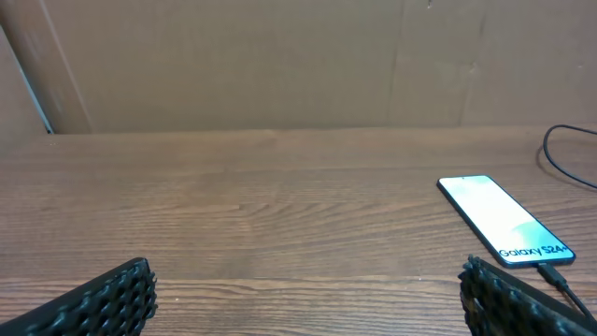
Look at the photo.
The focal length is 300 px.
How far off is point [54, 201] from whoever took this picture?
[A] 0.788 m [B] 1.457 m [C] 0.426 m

C

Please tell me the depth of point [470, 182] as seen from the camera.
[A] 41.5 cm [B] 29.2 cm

A

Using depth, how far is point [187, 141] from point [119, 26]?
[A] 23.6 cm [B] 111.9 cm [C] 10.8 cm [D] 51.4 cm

A

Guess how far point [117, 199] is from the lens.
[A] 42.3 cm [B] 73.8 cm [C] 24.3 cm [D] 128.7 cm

A

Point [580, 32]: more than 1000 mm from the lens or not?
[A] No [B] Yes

A

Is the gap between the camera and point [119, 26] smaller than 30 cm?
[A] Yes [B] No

B

